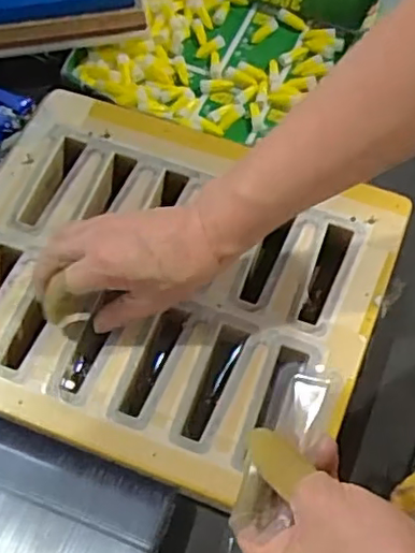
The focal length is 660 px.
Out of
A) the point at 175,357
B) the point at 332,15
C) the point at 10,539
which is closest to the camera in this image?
the point at 10,539

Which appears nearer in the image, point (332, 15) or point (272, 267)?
point (272, 267)

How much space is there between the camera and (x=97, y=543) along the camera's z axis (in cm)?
44.7

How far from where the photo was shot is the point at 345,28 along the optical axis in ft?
2.277

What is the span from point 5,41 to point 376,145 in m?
0.399

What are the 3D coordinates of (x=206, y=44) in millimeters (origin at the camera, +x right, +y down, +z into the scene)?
(0, -234, 684)

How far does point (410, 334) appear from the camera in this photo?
0.539 m

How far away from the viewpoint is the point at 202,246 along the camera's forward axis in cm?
44.8

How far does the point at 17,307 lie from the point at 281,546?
288 millimetres

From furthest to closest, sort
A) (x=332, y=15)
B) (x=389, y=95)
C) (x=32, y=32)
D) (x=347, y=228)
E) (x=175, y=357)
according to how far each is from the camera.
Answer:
(x=332, y=15) > (x=32, y=32) > (x=347, y=228) > (x=175, y=357) > (x=389, y=95)

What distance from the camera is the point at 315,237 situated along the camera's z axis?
54.5 cm

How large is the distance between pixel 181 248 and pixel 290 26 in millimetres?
364

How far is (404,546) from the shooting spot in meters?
0.304

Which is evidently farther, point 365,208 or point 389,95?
point 365,208

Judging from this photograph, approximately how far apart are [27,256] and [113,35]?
0.807 ft

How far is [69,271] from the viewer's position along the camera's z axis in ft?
1.498

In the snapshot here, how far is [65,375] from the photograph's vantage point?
0.489 metres

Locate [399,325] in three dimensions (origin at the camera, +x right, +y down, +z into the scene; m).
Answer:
(0.159, 0.041, 0.545)

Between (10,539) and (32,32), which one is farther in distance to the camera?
(32,32)

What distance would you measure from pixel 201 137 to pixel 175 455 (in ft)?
0.945

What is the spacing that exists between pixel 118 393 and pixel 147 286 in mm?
89

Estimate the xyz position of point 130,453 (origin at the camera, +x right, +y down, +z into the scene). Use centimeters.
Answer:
(-5.5, 12.7, 46.5)

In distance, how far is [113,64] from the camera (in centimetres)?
65.4
